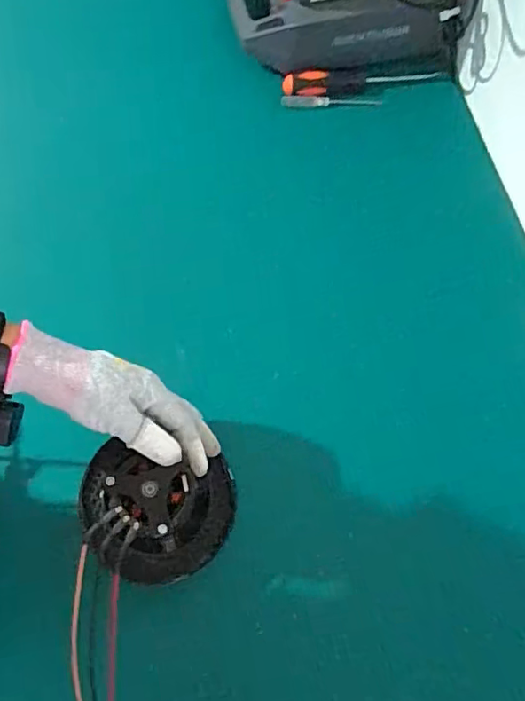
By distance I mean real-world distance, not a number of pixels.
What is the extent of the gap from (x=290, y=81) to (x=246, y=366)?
1.229ft

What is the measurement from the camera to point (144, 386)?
1.233ft

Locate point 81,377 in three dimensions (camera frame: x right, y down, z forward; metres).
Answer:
(-0.121, 0.019, 0.349)

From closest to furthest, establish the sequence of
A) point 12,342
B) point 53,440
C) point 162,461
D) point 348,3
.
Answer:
point 12,342
point 162,461
point 53,440
point 348,3

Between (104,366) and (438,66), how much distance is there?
0.535m

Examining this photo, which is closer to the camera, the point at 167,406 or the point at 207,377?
the point at 167,406

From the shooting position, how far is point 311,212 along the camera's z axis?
0.729 m

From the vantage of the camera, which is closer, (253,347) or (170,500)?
(170,500)

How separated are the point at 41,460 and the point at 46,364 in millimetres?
179

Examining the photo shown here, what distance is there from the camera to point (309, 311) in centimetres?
77.4

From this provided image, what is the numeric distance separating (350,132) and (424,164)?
0.308 feet

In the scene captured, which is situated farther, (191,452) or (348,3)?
(348,3)

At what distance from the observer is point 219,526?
0.434m

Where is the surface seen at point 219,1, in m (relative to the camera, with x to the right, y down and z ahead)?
(-0.055, -0.421, 0.673)

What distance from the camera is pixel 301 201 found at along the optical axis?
72.8cm

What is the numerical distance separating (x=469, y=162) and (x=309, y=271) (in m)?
0.224

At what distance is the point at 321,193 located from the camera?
2.351 feet

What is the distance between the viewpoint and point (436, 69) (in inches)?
25.98

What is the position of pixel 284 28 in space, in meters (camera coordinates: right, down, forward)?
(0.021, -0.352, 0.620)

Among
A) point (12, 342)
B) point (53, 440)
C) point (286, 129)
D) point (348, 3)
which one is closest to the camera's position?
point (12, 342)

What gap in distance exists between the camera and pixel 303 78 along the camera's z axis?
64.3 cm

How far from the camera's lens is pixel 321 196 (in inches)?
28.26

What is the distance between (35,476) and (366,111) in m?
0.549
